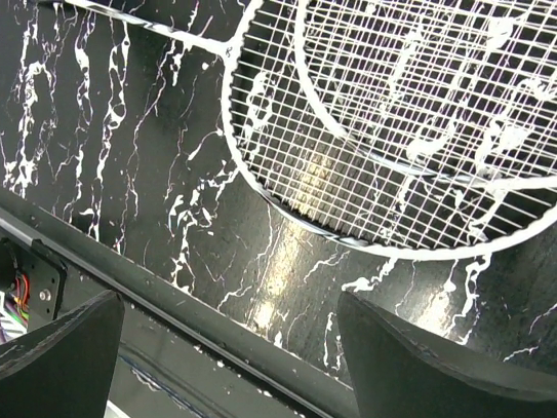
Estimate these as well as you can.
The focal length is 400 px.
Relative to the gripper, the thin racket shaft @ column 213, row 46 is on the left.
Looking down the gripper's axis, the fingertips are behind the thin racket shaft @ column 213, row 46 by 24.5 cm.
